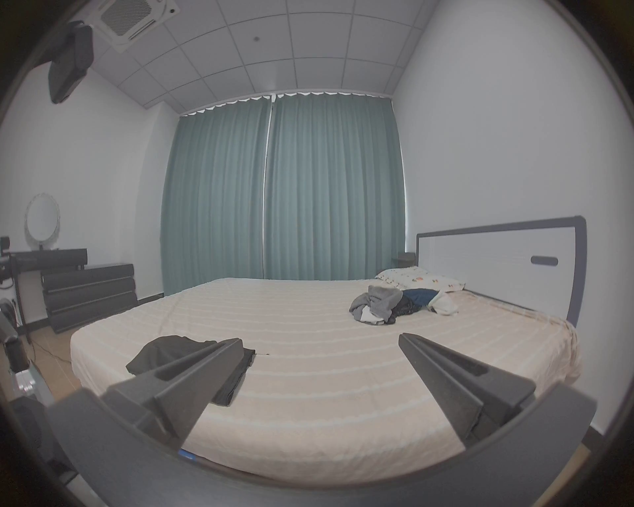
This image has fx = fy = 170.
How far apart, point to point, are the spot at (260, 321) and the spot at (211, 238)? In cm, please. 173.7
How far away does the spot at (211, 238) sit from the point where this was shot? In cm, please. 195.7
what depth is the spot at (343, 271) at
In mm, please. 1959
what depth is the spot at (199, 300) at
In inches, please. 34.9
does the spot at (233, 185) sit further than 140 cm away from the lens yes
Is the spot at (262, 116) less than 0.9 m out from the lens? no
